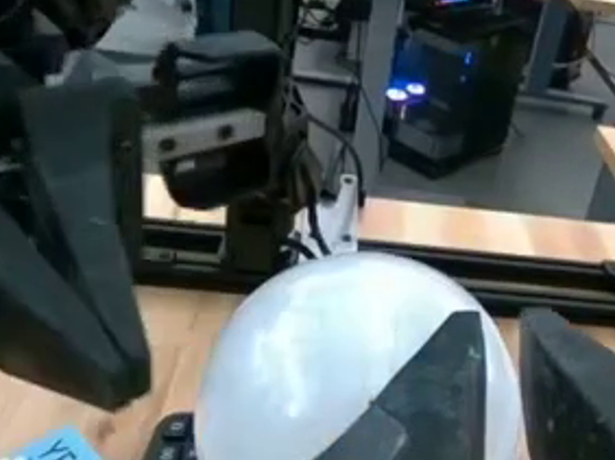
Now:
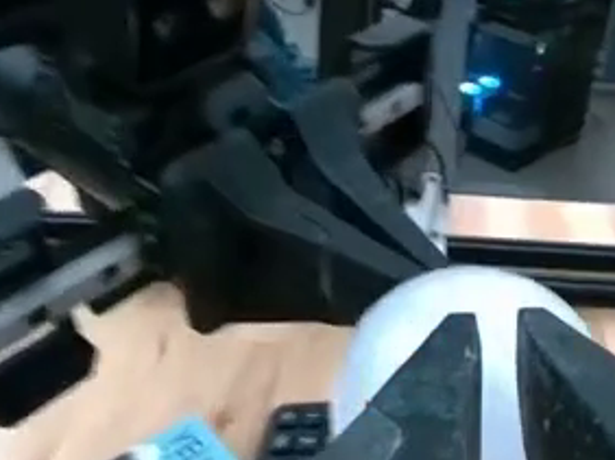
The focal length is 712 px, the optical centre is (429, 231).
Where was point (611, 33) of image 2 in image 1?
[537, 48]
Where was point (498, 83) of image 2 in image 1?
[423, 91]
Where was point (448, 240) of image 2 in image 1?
[361, 244]
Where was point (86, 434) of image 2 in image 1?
out of view
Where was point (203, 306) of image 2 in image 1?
moved
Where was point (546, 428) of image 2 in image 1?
on the gripper
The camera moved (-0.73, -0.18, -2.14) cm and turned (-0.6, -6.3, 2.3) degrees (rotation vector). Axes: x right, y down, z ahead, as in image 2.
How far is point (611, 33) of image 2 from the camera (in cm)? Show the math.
Same point in image 1: (537, 48)
Lens distortion: small
Without the rotation = (537, 48) rotated by (0.6, 6.3, -2.3) degrees = (611, 30)
Disparity in y = 30 − 33 = -3 px, too small to triangulate
Depth by eye ≈ 286.5 cm
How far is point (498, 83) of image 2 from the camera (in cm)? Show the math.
Same point in image 1: (423, 91)
Lens distortion: small
Without the rotation = (423, 91) rotated by (0.6, 6.3, -2.3) degrees = (496, 81)
Disparity in x = 496 − 498 = -2 px, too small to triangulate
Depth by eye ≈ 228.4 cm
